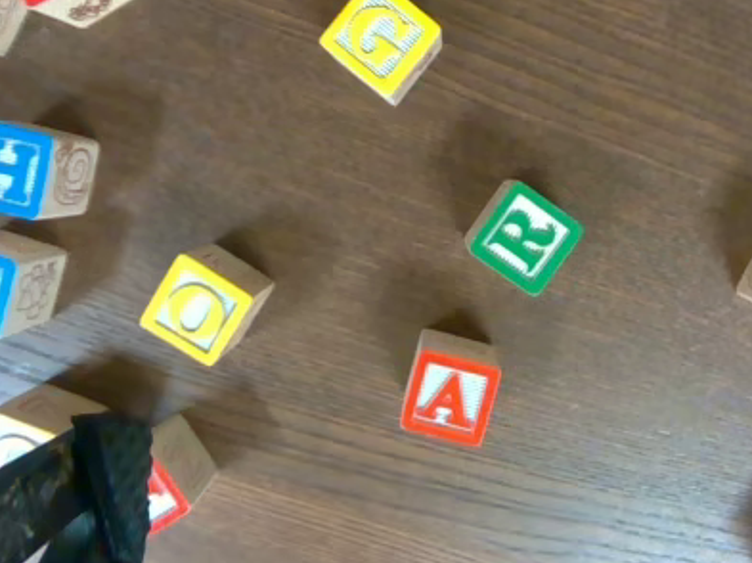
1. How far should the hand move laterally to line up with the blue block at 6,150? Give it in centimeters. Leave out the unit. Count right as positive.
-15.4
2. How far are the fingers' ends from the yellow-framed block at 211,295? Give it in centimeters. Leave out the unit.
14.9
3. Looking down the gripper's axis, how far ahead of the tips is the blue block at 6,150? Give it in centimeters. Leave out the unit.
13.1
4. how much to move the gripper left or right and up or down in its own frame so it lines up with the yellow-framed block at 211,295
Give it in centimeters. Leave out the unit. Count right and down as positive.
-8.5, 4.7
